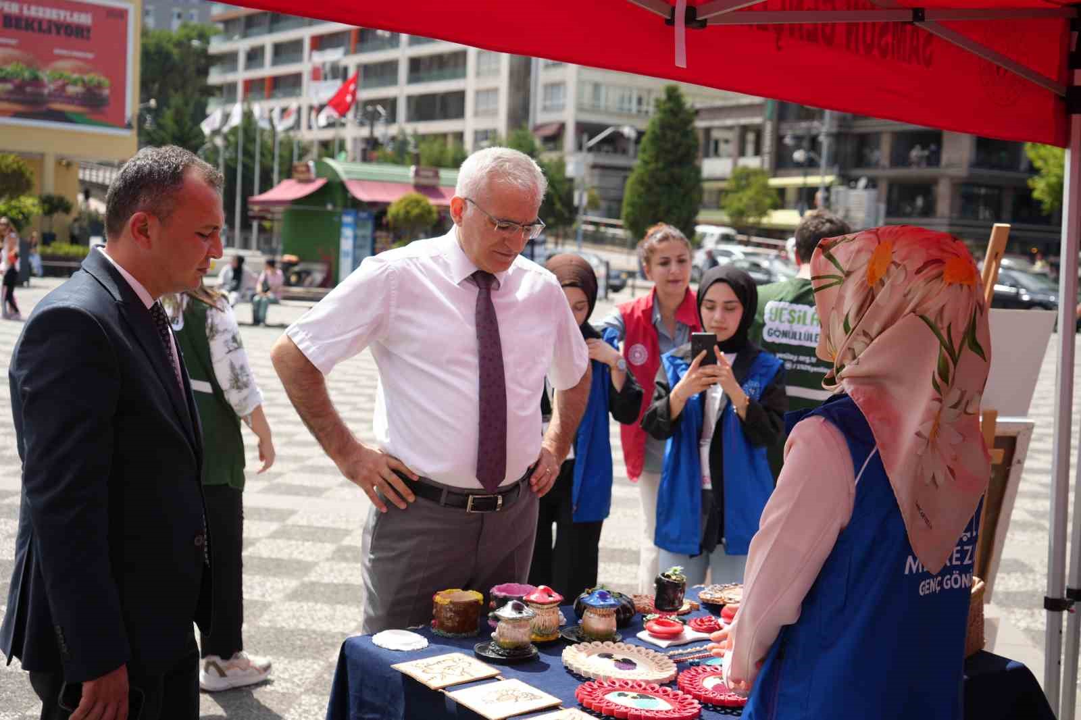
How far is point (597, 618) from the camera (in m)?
3.17
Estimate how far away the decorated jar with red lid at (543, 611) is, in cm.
313.9
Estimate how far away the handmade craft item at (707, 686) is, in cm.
283.0
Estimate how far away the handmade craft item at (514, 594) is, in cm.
331.8
